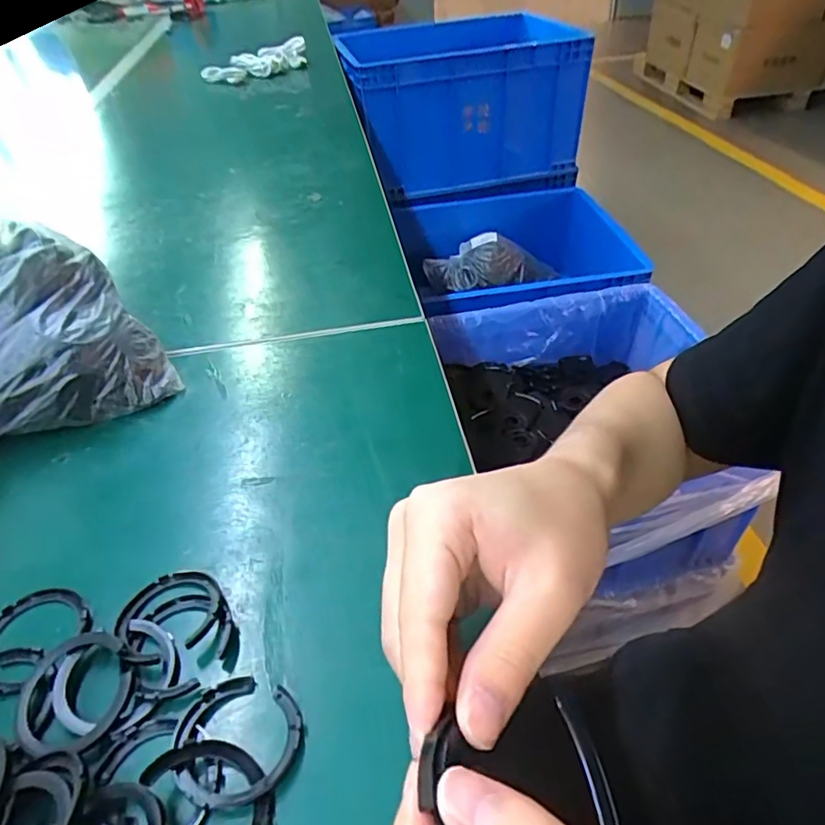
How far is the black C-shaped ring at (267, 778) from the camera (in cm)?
23.6
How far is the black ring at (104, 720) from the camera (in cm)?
24.9
